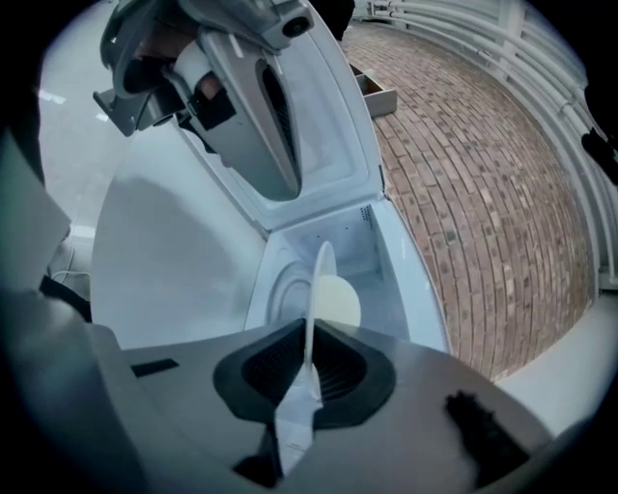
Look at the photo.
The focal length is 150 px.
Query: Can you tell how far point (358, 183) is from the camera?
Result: The depth of point (358, 183) is 205 millimeters.
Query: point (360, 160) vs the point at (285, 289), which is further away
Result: Of the pair point (360, 160) and the point at (285, 289), the one farther out is the point at (285, 289).
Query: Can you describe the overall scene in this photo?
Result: A wide, fisheye-like view looks past a gripper toward an open white appliance with a pale rounded item at its opening. Another grey mechanical device reaches in from the upper left. A brick-patterned surface and white pipe-like rails are visible on the right.
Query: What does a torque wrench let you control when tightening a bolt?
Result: It lets you control how much turning force is applied to the bolt.
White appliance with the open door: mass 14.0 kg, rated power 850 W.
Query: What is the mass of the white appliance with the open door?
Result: The white appliance has a mass of 14.0 kg.
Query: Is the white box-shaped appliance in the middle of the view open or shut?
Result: Open
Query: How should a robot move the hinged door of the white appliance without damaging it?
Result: Swing it gently along the arc of its hinge, keeping the grippers and anything inside clear of its path.
